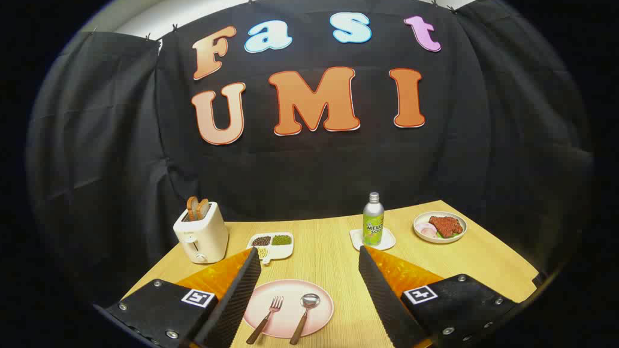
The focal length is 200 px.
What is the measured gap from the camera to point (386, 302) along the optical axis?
0.254 ft

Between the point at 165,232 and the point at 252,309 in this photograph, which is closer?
the point at 252,309

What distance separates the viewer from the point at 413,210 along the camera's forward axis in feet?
2.403

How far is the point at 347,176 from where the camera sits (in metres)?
0.846

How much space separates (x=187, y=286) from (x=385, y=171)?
2.835 feet

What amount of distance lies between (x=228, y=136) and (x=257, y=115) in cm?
17.9

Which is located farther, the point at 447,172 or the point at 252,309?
the point at 447,172

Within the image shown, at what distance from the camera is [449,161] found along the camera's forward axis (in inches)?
31.28

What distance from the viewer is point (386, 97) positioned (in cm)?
73.9

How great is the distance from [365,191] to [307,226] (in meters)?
0.323

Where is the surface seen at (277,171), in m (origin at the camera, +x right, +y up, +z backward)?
(-0.142, 0.015, -0.857)

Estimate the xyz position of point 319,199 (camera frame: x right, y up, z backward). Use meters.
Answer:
(0.043, -0.134, -0.880)

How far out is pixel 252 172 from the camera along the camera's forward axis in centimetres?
86.8

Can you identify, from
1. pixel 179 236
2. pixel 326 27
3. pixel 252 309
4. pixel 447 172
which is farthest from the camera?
pixel 447 172

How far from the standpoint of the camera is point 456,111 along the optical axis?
72.2 centimetres

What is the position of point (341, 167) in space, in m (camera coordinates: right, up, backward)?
(0.139, 0.032, -0.836)

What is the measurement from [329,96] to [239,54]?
494 millimetres

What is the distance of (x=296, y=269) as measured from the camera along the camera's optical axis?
1.589 feet

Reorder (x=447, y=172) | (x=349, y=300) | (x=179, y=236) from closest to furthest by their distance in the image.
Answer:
(x=349, y=300), (x=179, y=236), (x=447, y=172)

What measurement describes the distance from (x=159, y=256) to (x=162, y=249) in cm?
5.7

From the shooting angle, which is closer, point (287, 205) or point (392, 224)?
point (392, 224)

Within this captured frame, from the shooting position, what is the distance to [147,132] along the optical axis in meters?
0.759

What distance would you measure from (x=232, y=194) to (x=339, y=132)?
0.608 m
